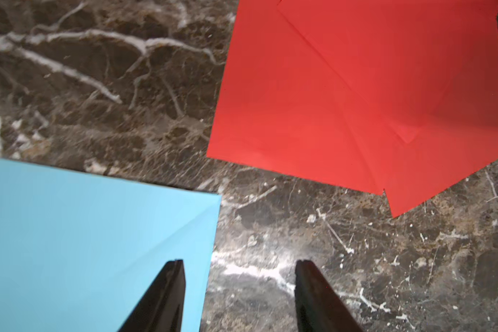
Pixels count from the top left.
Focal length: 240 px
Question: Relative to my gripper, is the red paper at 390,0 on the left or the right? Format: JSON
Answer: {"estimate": "right"}

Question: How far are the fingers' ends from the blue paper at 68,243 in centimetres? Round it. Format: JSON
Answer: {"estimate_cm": 18}

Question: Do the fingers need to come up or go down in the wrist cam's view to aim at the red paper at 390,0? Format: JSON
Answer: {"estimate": "up"}

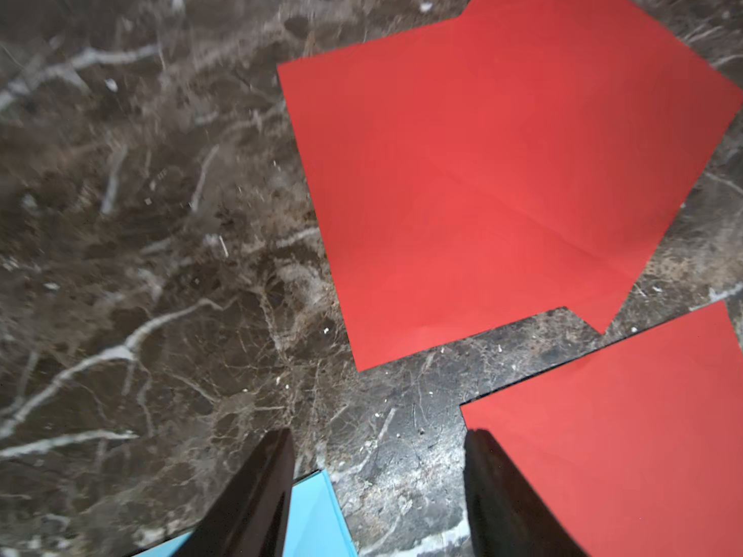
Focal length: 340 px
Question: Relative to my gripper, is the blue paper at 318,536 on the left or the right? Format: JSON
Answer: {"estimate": "left"}

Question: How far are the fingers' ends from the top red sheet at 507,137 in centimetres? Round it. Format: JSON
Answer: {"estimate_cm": 19}

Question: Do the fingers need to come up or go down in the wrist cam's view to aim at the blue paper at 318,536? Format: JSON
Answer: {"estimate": "down"}

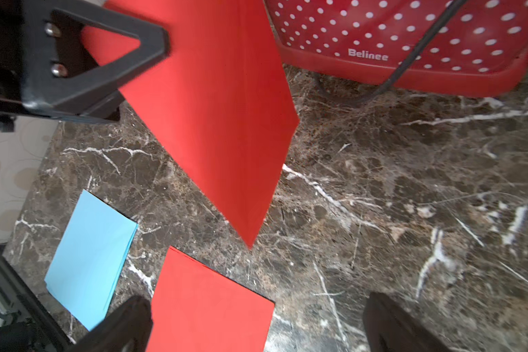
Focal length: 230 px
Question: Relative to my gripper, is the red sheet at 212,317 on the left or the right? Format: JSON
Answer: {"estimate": "left"}

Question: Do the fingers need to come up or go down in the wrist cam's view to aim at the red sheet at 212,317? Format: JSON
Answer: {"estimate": "down"}

